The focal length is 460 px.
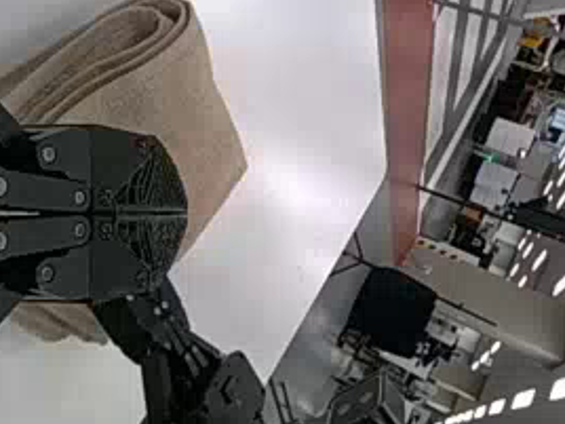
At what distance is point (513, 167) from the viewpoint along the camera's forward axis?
765.8cm

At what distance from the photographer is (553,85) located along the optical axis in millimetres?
8051

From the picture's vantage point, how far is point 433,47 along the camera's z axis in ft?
12.265

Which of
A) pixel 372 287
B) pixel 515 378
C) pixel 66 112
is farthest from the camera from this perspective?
pixel 515 378

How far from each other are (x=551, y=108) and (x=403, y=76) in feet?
20.723

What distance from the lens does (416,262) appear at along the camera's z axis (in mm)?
6172

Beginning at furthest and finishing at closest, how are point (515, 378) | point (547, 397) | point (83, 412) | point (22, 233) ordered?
1. point (515, 378)
2. point (547, 397)
3. point (83, 412)
4. point (22, 233)

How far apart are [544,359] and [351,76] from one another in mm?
6165

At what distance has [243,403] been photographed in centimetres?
32.6

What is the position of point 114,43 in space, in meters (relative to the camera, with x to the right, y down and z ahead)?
(-0.100, -0.102, 0.290)

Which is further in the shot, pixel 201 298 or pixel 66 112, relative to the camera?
pixel 201 298

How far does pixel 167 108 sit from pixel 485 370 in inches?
346.54

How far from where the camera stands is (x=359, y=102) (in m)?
0.705

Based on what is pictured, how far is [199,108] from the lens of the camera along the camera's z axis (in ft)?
1.106

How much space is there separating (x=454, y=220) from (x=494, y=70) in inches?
107.63

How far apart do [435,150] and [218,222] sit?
17.542 feet

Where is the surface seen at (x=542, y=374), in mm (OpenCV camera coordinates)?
(3501, 2192, 5721)

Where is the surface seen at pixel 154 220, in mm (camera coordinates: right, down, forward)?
(-48, 3, 183)

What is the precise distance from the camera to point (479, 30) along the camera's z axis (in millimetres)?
4861

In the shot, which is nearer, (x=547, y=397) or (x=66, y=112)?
(x=66, y=112)

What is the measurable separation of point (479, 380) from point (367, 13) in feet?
28.389

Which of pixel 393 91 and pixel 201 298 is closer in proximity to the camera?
pixel 201 298

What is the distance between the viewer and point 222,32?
0.389 m
